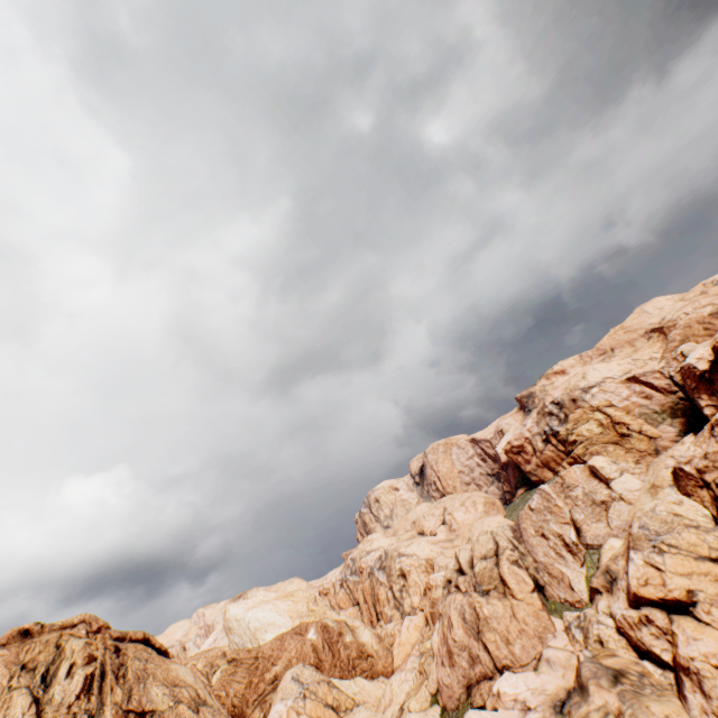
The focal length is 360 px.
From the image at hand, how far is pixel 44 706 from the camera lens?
97.4ft

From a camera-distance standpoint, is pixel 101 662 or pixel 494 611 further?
pixel 101 662

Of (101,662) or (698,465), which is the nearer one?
(698,465)

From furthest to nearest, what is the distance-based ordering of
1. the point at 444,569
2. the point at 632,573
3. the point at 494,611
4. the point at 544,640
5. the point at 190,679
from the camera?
the point at 444,569 > the point at 190,679 > the point at 494,611 > the point at 544,640 > the point at 632,573

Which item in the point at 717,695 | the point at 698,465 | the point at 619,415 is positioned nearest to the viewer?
the point at 717,695

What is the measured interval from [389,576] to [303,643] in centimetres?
3087

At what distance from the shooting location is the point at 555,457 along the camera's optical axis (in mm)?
79625

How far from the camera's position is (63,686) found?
30.7m

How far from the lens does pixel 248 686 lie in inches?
1709

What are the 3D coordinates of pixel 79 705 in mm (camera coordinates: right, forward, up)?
(-23707, 30406, -29314)

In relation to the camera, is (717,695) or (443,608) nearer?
(717,695)

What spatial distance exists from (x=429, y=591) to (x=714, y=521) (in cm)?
4675

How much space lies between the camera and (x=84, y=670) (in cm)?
3244

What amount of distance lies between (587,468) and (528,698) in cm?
1788

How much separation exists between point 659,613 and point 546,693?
8558mm

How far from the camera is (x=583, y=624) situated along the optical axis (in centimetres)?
2444

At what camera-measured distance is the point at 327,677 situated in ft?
149

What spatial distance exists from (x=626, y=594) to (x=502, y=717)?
36.2 feet

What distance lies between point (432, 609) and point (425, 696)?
280 inches

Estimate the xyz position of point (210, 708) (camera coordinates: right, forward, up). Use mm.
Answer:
(-15825, 38219, -37204)

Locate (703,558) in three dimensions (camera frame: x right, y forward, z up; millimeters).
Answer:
(19924, 20734, -11501)

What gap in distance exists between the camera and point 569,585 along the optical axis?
90.3 feet

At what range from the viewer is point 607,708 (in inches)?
737
